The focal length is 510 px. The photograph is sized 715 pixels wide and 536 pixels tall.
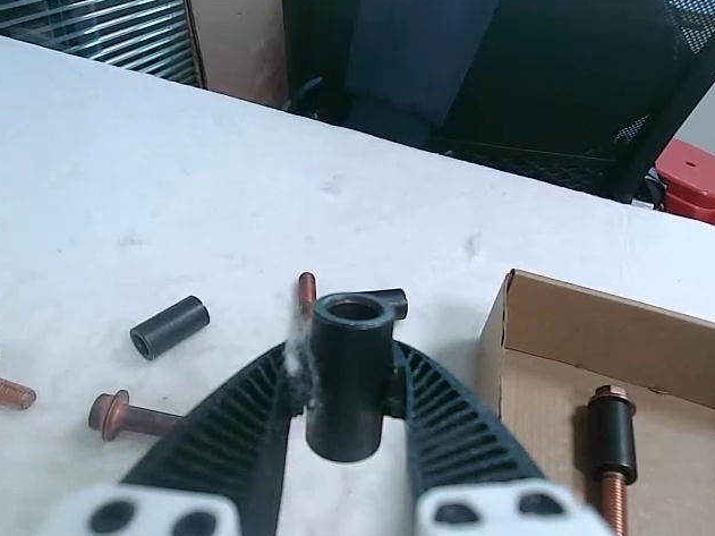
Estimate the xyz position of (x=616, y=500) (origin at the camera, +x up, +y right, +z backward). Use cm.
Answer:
(-9.8, 11.0, -21.5)

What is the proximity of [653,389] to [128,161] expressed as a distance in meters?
0.382

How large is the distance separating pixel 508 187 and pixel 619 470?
10.45 inches

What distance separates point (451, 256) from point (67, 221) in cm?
24.9

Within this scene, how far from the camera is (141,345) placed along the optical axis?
246mm

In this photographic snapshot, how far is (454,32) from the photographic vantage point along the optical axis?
0.476m

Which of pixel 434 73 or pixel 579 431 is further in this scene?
pixel 434 73

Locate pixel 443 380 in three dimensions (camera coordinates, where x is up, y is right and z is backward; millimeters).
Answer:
(-25, 19, -111)

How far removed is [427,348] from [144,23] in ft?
3.923

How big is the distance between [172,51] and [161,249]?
1151 millimetres

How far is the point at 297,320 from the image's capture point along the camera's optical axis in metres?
0.283

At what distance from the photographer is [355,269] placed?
32.6 centimetres

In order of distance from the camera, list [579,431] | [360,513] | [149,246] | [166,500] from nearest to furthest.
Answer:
[166,500] < [360,513] < [579,431] < [149,246]

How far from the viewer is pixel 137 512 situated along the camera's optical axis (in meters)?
0.072

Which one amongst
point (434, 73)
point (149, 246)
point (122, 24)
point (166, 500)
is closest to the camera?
point (166, 500)

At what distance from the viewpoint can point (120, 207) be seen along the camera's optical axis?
1.123 feet

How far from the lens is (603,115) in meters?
0.666

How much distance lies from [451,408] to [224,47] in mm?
1591

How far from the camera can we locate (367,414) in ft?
0.389

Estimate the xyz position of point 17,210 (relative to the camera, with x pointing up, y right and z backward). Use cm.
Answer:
(3.7, -21.6, -32.9)

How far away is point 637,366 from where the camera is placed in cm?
27.2

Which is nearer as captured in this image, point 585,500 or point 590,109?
point 585,500

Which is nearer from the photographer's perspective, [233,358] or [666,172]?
[233,358]
